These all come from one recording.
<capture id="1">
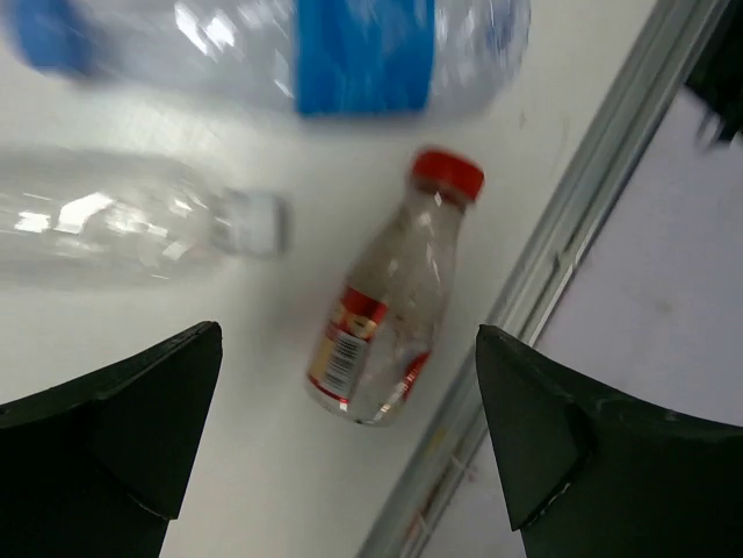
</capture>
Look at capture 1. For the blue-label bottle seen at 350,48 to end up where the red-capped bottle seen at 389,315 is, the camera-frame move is 2.0 cm right, 12.2 cm down and 3.3 cm forward.
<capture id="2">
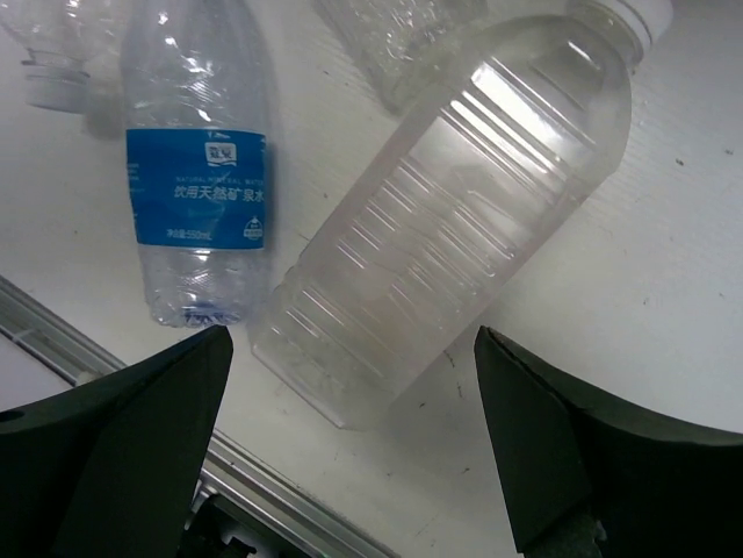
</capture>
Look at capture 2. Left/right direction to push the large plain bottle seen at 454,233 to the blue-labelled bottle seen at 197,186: left.
